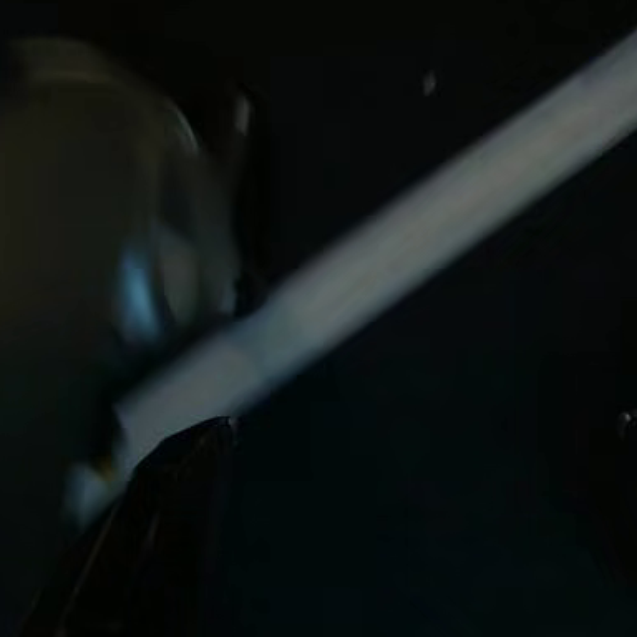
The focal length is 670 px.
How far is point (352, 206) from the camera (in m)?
0.55
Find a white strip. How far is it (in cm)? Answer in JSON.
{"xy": [544, 145], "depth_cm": 54.8}
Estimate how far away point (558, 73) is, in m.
0.54
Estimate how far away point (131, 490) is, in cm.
8.2
